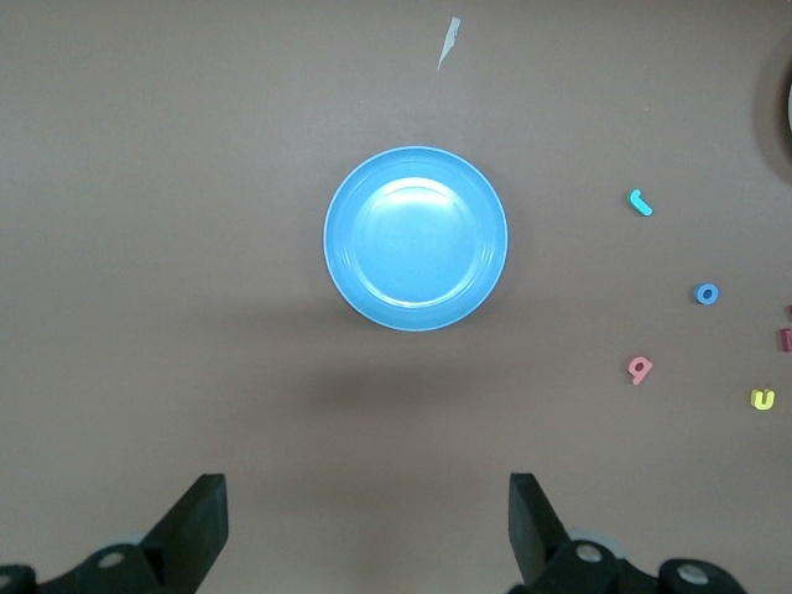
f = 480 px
depth to the blue plate:
535 millimetres
breadth of the blue plate:
197 millimetres
